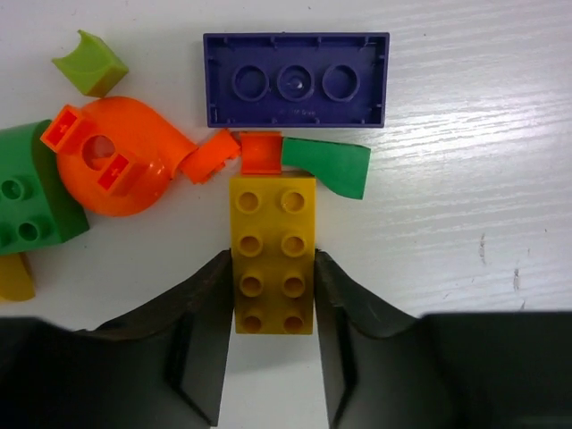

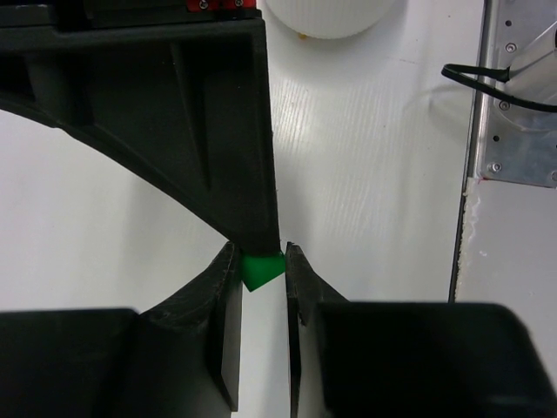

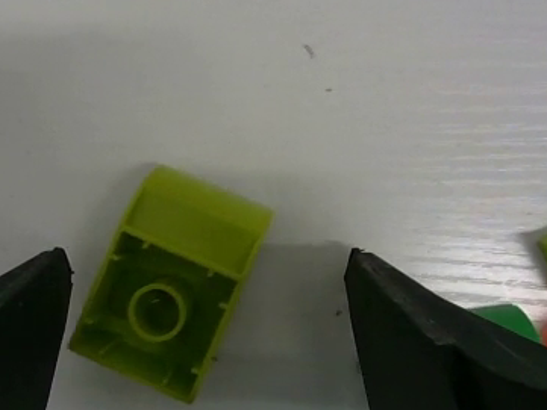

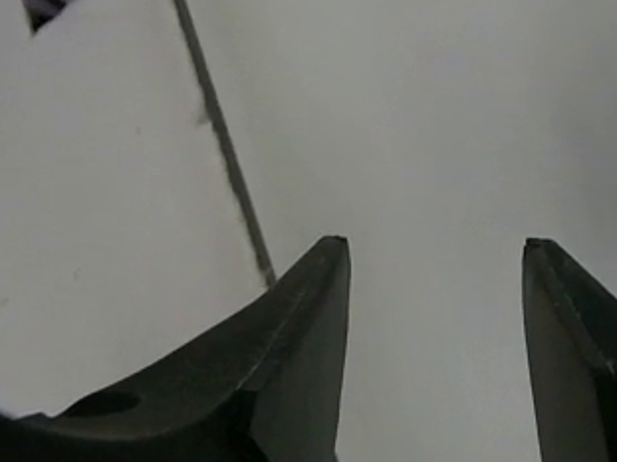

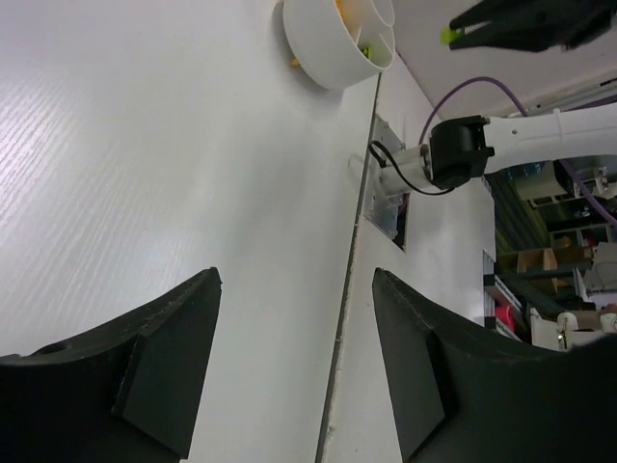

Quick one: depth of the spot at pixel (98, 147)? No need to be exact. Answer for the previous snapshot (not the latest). About 55 centimeters
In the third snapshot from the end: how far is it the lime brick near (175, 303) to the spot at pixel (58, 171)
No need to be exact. About 5 centimeters
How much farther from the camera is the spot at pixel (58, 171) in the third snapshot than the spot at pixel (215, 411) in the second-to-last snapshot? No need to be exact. 8 centimeters
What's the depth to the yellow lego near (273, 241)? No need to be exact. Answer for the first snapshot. About 13 centimeters
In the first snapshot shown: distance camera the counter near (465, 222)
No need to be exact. About 14 centimeters
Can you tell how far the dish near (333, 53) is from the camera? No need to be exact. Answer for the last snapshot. About 46 centimeters
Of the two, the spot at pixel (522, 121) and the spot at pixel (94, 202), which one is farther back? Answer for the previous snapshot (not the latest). The spot at pixel (94, 202)
